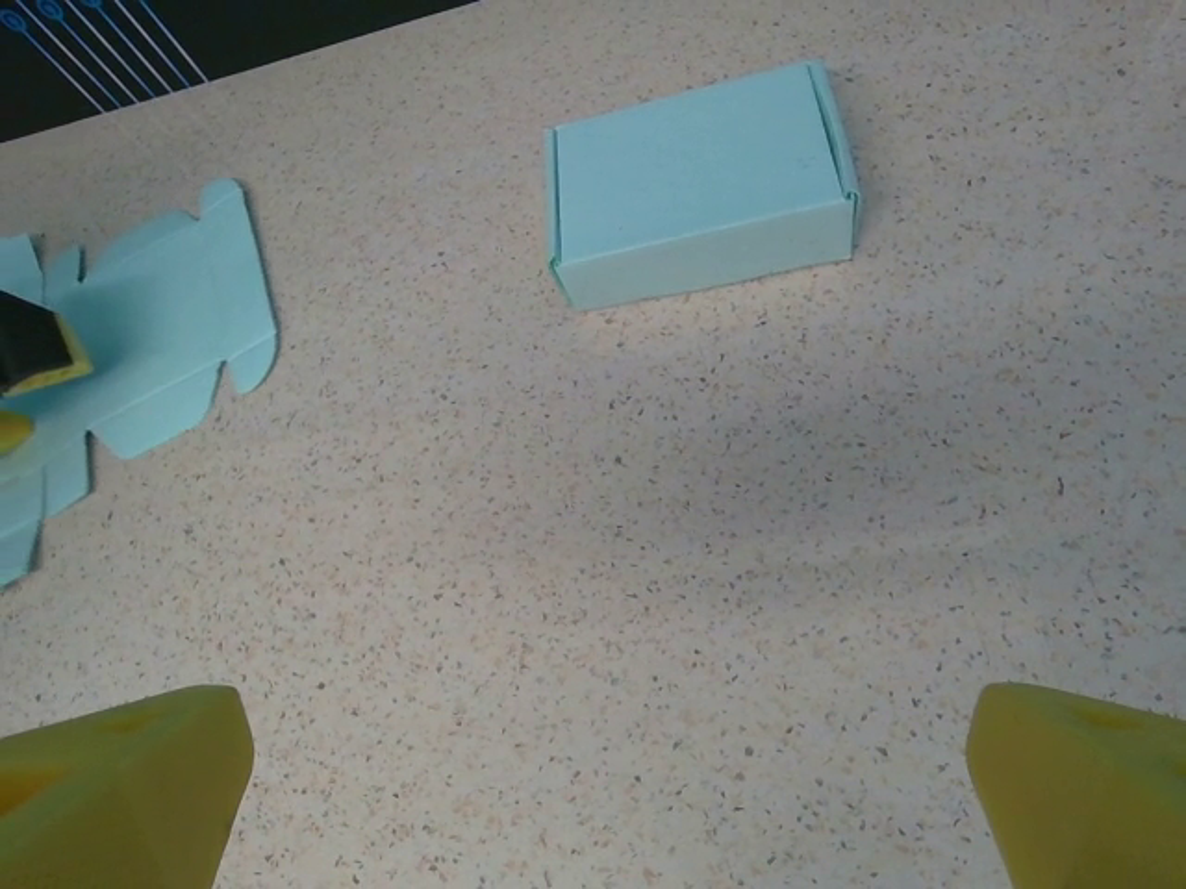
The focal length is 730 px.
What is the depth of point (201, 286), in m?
0.502
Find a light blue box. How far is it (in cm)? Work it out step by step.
Location: (723, 184)
Endpoints: (548, 218), (849, 156)
Span in the image = sqrt((849 - 548)^2 + (218 - 156)^2) = 307 px
Real span ≈ 15.3 cm
Distance = focal length * real span / span in the image = 730 * 15.3 / 307 = 36.4 cm
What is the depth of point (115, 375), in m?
0.488
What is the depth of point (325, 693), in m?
0.347
